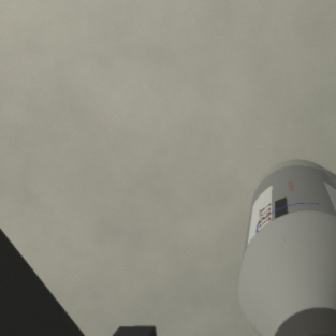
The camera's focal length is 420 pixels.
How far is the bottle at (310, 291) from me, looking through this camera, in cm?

That's 13.2 cm.

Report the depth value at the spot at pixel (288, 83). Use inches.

It's 9.5 in away.

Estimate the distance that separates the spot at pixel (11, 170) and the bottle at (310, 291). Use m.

They're about 0.220 m apart.

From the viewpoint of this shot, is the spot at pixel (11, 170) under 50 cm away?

Yes

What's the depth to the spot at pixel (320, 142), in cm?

It's roughly 24.6 cm from the lens.

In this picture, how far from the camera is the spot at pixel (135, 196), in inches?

It's about 11.2 in away.

